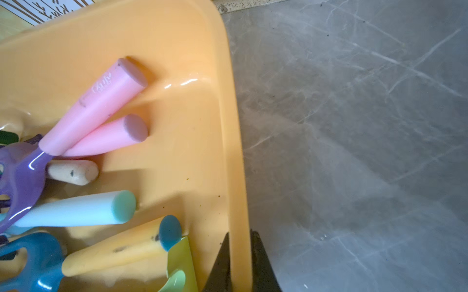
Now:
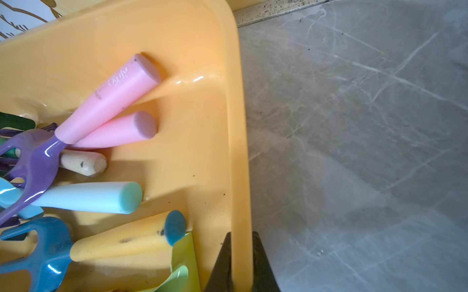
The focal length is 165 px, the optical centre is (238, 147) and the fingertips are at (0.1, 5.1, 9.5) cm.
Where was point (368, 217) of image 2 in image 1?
[373, 207]
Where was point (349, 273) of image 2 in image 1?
[350, 258]
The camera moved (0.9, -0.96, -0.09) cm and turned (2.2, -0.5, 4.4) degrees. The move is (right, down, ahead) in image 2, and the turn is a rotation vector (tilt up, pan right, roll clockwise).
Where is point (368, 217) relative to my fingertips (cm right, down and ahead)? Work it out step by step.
In image 1: (373, 207)
Lens distortion: small
With the camera's turn undone = (373, 207) rotated by (-2.2, 0.5, -4.4) degrees = (382, 204)
Disparity in x = 382 - 368 = 14 px
Pixels from centre = 382 - 238 = 144 px
Depth = (focal length × move right - pixels from centre × move ahead) / disparity = (165 × 0.9 - 144 × (-0.09)) / 14 = (148.5 - (-12.96)) / 14 = 161.46 / 14 = 11.5 cm
Right of the camera ≈ 9.1 cm
Down from the camera ≈ 4.6 cm
From the fingertips = (right, down, depth) - fingertips = (9.1, 4.6, 11.5) - (0.1, 5.1, 9.5) = (9.0, -0.5, 2.0) cm
Between the fingers? no
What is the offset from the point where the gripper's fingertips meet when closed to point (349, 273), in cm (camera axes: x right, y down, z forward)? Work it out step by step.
In image 1: (350, 258)
Lens distortion: small
With the camera's turn undone = (350, 258) rotated by (-2.2, 0.5, -4.4) degrees = (364, 259)
Disparity in x = 364 - 349 = 15 px
Pixels from centre = 364 - 238 = 126 px
Depth = (focal length × move right - pixels from centre × move ahead) / disparity = (165 × 0.9 - 126 × (-0.09)) / 15 = (148.5 - (-11.34)) / 15 = 159.84 / 15 = 10.7 cm
Right of the camera ≈ 7.3 cm
Down from the camera ≈ 7.7 cm
From the fingertips = (right, down, depth) - fingertips = (7.3, 7.7, 10.7) - (0.1, 5.1, 9.5) = (7.2, 2.6, 1.2) cm
Between the fingers? no
